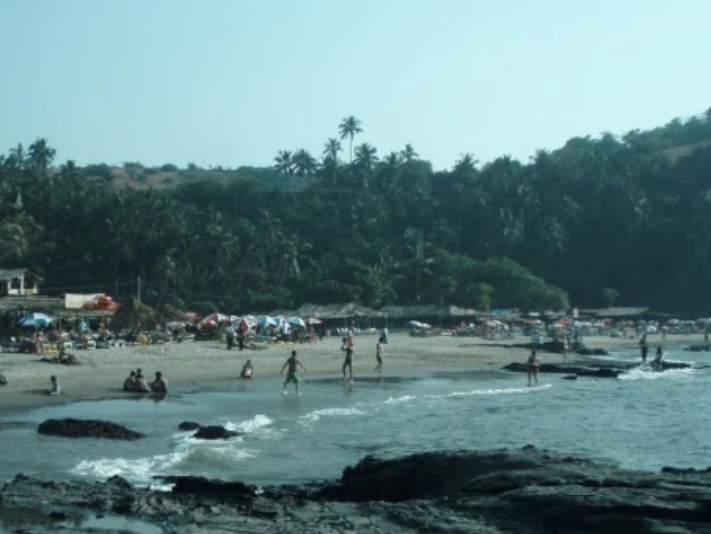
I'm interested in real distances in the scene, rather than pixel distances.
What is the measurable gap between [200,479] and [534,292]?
6948 cm

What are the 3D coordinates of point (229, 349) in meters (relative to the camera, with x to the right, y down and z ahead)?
(-5.80, 3.81, 43.96)

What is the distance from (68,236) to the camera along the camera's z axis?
74.3m

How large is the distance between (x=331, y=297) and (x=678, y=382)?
37335 millimetres

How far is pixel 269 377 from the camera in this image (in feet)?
111

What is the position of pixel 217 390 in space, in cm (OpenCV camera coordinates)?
(-417, 372, 2870)

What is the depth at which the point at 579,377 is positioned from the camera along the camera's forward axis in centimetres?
3799

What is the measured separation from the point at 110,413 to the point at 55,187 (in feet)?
199

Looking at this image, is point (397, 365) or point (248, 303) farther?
point (248, 303)

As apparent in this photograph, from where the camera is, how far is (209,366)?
3608 centimetres

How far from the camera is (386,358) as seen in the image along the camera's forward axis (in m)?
44.7

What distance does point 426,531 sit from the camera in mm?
9382

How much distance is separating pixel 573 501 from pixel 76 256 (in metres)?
67.8

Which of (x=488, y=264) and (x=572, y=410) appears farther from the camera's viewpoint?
(x=488, y=264)

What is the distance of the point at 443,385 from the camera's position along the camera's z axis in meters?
33.1

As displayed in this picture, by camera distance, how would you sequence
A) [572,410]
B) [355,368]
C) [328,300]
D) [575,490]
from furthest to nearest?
[328,300] > [355,368] > [572,410] > [575,490]

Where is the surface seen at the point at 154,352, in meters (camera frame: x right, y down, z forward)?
(-8.41, 3.58, 39.73)

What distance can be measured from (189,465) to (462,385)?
19.4m

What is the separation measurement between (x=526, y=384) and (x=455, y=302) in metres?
42.1

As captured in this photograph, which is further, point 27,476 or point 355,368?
point 355,368

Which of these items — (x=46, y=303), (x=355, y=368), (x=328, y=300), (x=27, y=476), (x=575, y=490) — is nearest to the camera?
(x=575, y=490)

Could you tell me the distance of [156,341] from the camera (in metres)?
45.7

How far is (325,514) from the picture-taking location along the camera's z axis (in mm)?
10324
